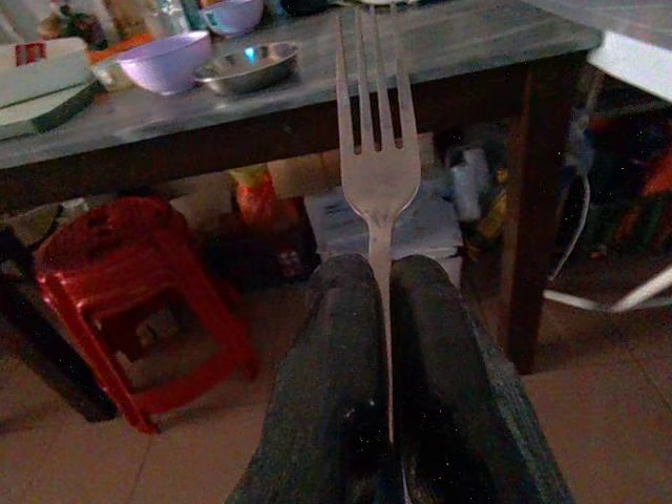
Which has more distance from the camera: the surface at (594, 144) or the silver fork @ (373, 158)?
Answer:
the surface at (594, 144)
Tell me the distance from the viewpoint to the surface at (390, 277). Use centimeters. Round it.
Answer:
9cm.
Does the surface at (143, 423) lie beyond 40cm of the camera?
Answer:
yes
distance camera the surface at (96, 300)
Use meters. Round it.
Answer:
Its depth is about 0.83m.
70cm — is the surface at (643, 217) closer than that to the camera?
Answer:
no
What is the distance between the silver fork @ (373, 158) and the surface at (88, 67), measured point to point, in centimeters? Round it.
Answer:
My estimate is 81cm.
